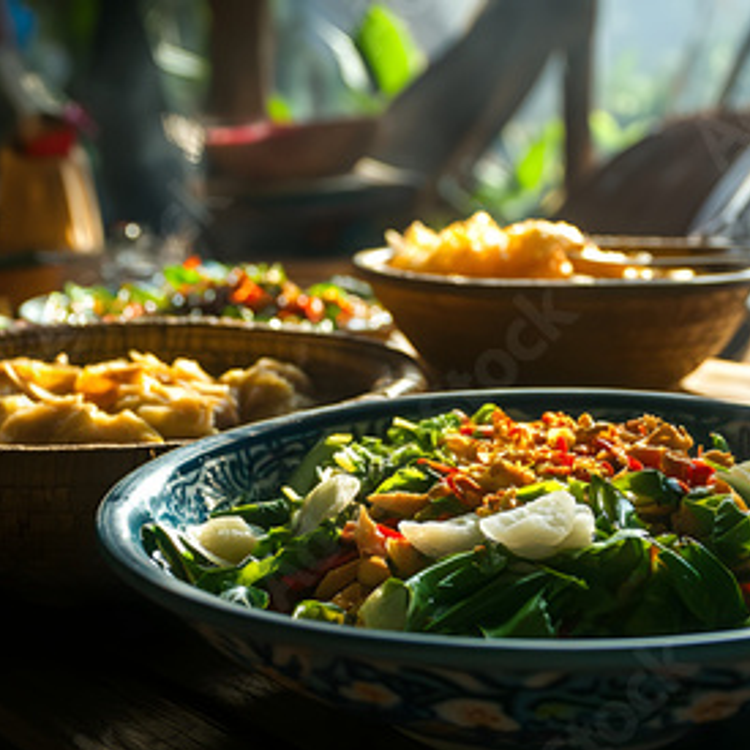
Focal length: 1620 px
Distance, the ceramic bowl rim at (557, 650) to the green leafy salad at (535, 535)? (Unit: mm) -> Straight-line distance, the ceramic bowl rim at (557, 650) to the green leafy salad at (535, 535): 63 mm.
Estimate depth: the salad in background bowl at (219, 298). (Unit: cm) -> Seen from the camera, the salad in background bowl at (219, 298) lies at a depth of 115.0 cm.
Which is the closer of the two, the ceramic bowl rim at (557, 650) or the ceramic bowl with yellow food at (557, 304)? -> The nearer to the camera, of the ceramic bowl rim at (557, 650) and the ceramic bowl with yellow food at (557, 304), is the ceramic bowl rim.
